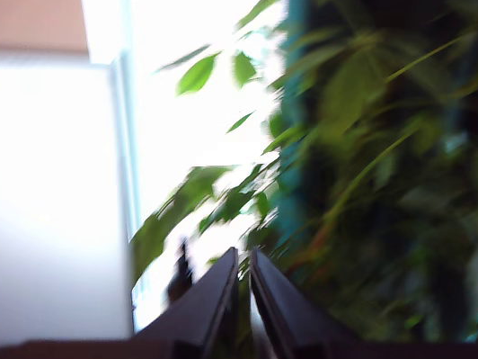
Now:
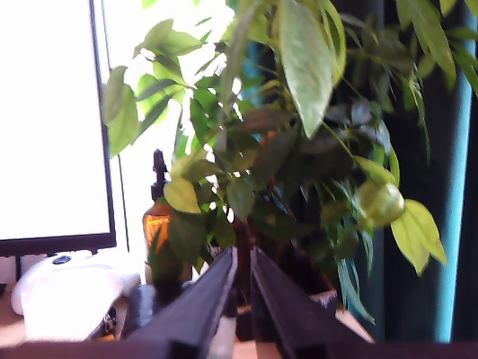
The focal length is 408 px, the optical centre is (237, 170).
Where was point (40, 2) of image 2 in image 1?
[67, 154]
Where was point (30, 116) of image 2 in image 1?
[57, 263]
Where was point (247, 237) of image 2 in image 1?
hidden
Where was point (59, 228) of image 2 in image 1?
hidden
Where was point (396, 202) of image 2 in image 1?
out of view
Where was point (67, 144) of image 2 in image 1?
[95, 288]
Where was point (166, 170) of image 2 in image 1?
[192, 263]
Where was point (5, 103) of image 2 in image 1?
[30, 250]
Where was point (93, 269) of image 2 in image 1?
out of view
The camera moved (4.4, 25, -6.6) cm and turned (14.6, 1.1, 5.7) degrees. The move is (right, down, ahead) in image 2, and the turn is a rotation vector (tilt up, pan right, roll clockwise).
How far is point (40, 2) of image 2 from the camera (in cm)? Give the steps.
Match in image 1: (67, 154)
Lens distortion: small
Without the rotation = (67, 154) rotated by (-14.6, -1.1, -5.7) degrees = (57, 278)
Parallax in y = 278 − 2 = 276 px
Pixels from centre = 278 − 170 = 108 px
Depth = (focal length × move down − pixels from centre × move ahead) / parallax = (408 × 25 − 108 × (-6.6)) / 276 = (10200 − (-712.8)) / 276 = 10912.8 / 276 = 39.5 cm
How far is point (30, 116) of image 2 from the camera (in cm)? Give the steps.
Match in image 1: (57, 263)
Lens distortion: small
Without the rotation = (57, 263) rotated by (-14.6, -1.1, -5.7) degrees = (45, 404)
Parallax in y = 404 − 116 = 288 px
Pixels from centre = 404 − 170 = 234 px
Depth = (focal length × move down − pixels from centre × move ahead) / parallax = (408 × 25 − 234 × (-6.6)) / 288 = (10200 − (-1544.4)) / 288 = 11744.4 / 288 = 40.8 cm
